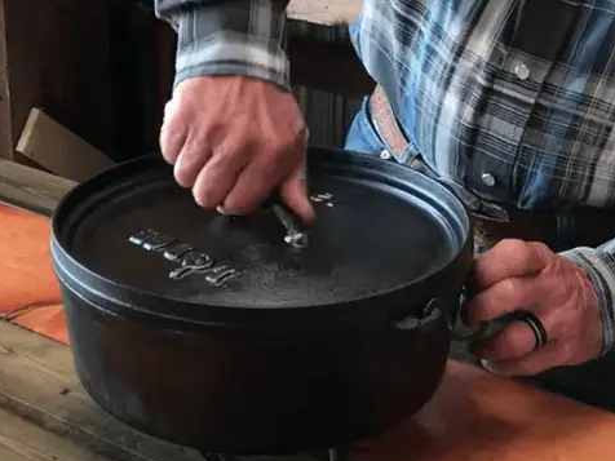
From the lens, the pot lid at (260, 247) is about 1.33m away.
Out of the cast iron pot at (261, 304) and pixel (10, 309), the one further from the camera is pixel (10, 309).
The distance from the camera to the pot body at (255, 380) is 1.20m.
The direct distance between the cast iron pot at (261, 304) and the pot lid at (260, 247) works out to 0.10m.
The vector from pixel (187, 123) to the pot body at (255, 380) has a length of 0.30m.
